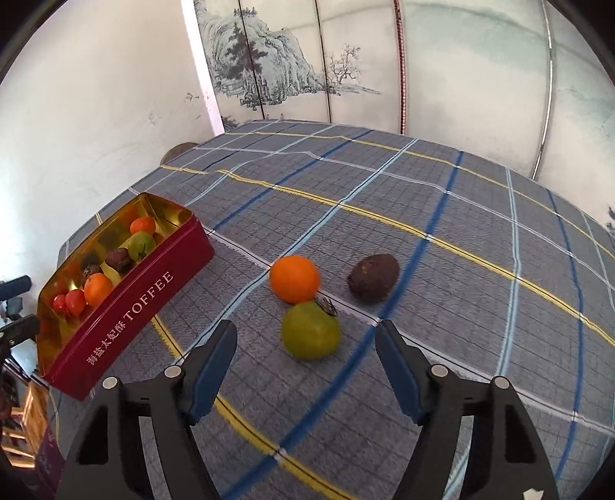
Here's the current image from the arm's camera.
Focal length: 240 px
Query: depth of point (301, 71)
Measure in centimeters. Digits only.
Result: 92.0
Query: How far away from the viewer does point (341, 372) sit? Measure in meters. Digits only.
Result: 0.137
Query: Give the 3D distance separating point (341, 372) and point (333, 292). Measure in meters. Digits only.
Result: 0.065
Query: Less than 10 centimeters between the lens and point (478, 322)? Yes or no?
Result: No
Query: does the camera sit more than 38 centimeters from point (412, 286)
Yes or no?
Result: No
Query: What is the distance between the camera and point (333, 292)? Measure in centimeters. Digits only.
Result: 18.2
